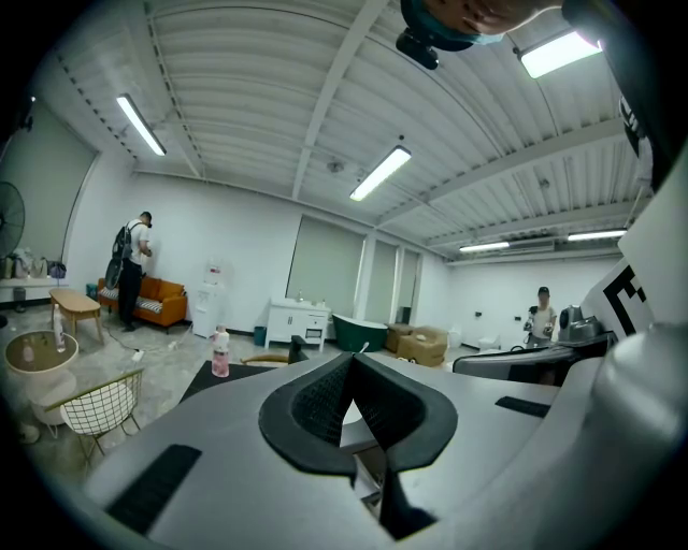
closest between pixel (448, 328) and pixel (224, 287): Pixel (224, 287).
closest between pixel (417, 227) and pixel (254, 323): Pixel (254, 323).
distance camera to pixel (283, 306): 8.0 feet.
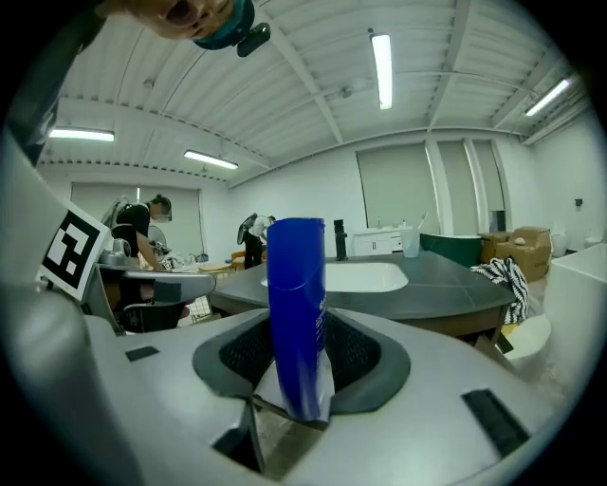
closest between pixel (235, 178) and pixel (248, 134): Pixel (248, 134).
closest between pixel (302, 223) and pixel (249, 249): Pixel (302, 223).
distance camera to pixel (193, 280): 0.4 feet.
